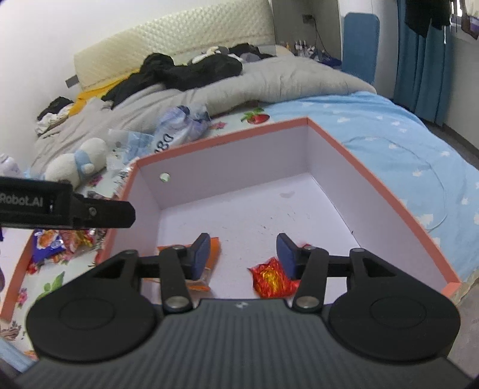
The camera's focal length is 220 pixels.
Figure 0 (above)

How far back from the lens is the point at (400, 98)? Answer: around 172.2 cm
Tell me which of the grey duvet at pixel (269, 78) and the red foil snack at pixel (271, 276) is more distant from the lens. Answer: the grey duvet
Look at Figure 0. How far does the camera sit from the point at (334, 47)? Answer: around 146.7 cm
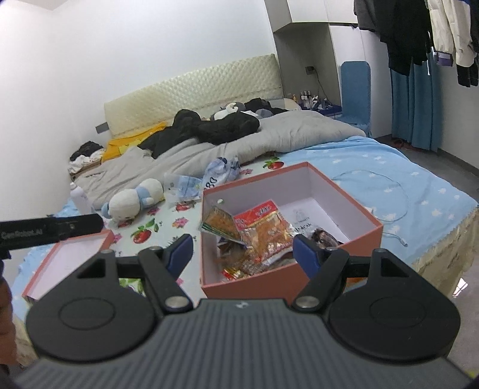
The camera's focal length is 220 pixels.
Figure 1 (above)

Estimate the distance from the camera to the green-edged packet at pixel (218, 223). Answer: around 48.4 cm
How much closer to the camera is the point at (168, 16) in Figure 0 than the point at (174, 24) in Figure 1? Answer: 34.7 cm
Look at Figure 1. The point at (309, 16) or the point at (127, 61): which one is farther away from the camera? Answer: the point at (127, 61)
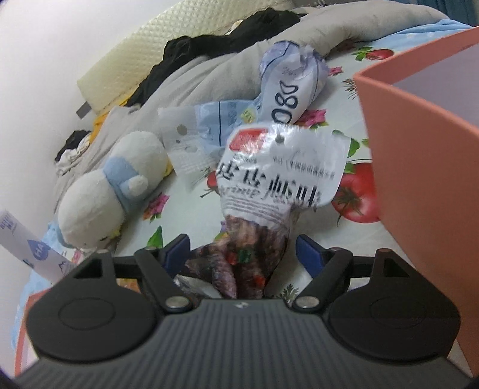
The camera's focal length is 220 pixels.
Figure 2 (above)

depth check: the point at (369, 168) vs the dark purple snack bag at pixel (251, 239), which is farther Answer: the point at (369, 168)
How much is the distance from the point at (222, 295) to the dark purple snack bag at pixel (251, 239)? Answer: around 3.8 cm
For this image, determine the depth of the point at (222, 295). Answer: around 12.0 cm
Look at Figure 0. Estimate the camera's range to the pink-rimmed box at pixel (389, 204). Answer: around 18.8 cm
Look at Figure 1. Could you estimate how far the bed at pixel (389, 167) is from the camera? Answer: around 67.7 cm
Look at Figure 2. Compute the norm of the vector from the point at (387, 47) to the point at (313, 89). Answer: around 28.1 cm
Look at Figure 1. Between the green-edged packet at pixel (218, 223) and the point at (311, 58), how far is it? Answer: around 220.1 cm
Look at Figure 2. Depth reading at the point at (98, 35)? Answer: around 116.7 cm
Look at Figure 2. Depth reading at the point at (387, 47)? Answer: around 33.5 cm
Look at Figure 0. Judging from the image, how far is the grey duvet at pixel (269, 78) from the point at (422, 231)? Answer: around 68.5 cm
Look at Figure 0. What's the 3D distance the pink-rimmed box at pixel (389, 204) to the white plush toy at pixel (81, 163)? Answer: around 68.0 cm
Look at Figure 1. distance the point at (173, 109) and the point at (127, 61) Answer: around 76.1 cm
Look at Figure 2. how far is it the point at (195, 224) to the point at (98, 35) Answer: around 188.7 cm
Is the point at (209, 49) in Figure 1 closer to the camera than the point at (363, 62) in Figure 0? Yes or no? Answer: no
